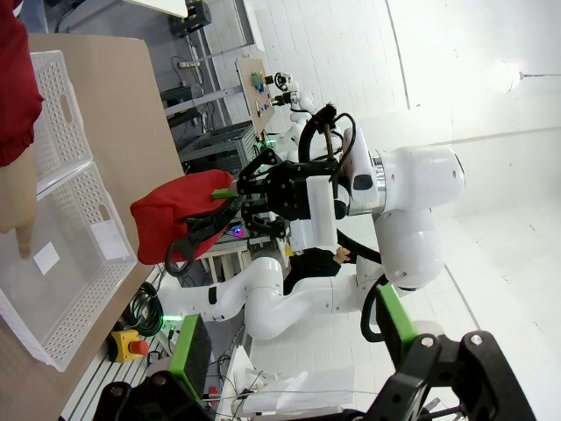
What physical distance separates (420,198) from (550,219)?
14.634 feet

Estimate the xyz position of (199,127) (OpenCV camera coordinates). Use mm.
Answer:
(-882, -938, 3266)

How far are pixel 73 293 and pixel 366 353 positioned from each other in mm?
2484

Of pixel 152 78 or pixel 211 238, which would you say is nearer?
pixel 211 238

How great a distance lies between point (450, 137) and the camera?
3672 mm

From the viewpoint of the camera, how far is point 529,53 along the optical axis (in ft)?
9.663

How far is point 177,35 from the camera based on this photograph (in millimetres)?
3072

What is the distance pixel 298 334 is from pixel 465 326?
1.555 m

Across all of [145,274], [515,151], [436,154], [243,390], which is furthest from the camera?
[515,151]

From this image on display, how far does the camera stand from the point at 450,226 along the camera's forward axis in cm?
393.7

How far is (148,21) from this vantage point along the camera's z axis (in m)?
2.489

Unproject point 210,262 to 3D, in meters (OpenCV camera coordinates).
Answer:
(-0.672, 0.454, 2.961)

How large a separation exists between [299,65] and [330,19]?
2.262ft

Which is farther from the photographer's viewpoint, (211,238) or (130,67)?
(130,67)

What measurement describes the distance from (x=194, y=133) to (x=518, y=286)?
3.688 m

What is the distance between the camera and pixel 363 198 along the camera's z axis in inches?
15.25

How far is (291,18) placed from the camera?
330.9 centimetres

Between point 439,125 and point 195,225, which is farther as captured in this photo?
point 439,125

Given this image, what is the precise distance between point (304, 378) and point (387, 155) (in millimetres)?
1043

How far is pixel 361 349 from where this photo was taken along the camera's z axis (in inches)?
98.86

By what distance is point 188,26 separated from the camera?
288.3cm

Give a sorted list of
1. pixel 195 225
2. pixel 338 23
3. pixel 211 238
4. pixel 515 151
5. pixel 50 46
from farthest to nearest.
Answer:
1. pixel 515 151
2. pixel 338 23
3. pixel 50 46
4. pixel 211 238
5. pixel 195 225

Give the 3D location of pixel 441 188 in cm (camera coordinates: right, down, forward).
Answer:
(21.2, -3.5, 38.5)
